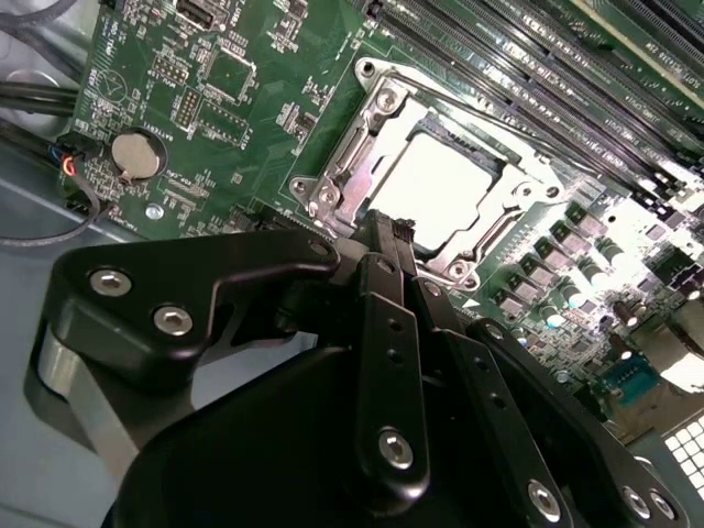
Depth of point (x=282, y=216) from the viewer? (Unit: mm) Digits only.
197
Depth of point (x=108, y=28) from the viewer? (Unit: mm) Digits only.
163
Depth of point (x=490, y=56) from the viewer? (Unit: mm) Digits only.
159
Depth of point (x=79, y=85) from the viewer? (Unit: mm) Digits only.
187
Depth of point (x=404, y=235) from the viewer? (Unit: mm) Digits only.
152
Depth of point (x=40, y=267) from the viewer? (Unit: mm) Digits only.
168
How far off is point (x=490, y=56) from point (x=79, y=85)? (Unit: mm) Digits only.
172
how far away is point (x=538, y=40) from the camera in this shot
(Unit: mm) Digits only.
156
